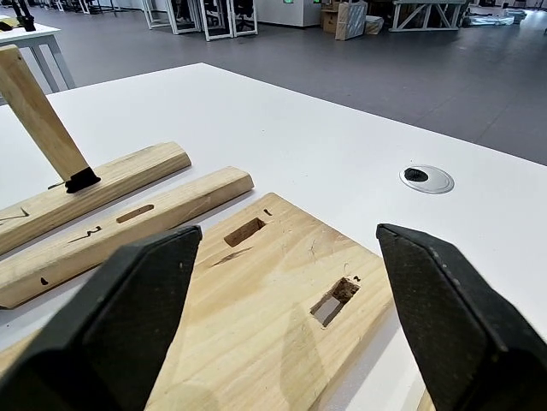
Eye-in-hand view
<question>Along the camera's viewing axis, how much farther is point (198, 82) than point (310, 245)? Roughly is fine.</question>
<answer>41 centimeters</answer>
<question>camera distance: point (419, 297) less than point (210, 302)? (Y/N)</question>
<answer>Y</answer>
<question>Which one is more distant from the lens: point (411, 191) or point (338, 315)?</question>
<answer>point (411, 191)</answer>
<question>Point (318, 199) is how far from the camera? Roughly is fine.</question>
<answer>27 centimeters</answer>
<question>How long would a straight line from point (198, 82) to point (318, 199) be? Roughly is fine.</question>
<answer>50 centimeters</answer>
